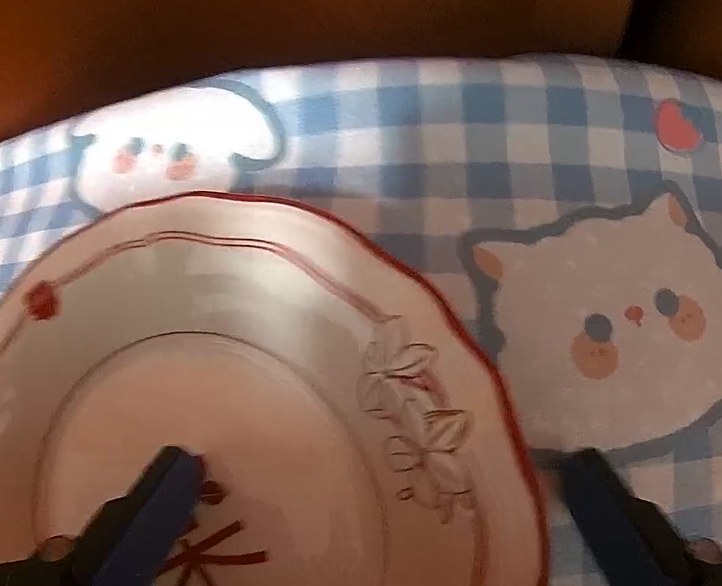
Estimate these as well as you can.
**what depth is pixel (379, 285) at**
3.8in

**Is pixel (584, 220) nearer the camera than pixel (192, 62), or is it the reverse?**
Pixel (584, 220)

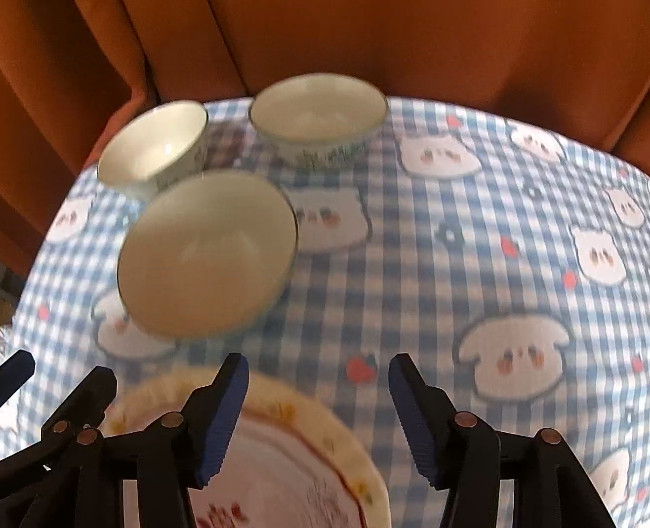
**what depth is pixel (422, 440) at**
2.6in

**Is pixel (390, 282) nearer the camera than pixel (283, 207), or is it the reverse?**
Pixel (283, 207)

